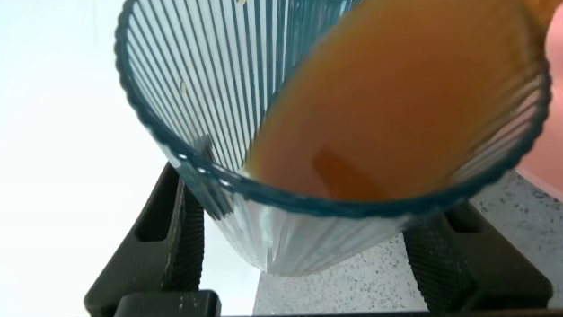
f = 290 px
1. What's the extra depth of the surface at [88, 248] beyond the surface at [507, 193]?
17.3 cm
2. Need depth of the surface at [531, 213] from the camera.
17.5 cm
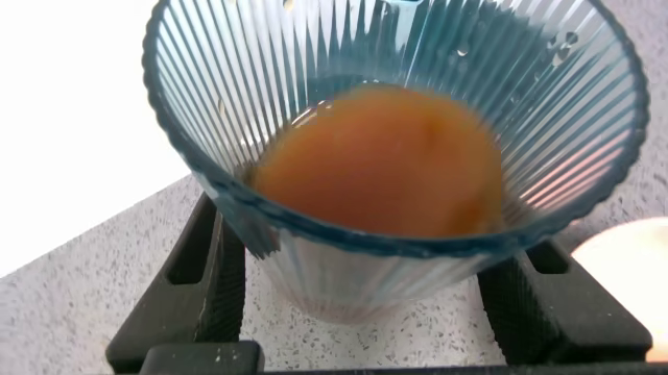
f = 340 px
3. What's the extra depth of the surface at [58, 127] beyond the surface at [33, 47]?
4.2 cm
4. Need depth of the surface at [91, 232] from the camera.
34.7 cm
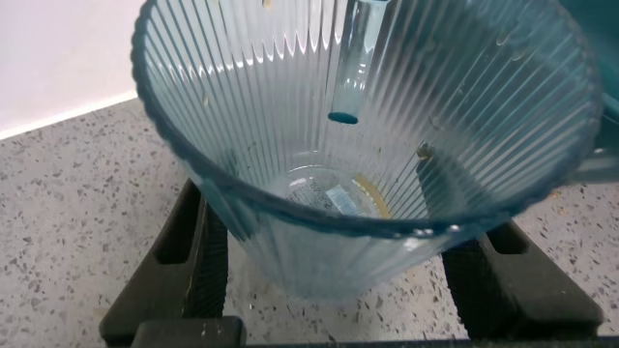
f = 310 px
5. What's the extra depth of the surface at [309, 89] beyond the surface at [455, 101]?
2.7 cm
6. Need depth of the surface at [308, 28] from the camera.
11.7 cm
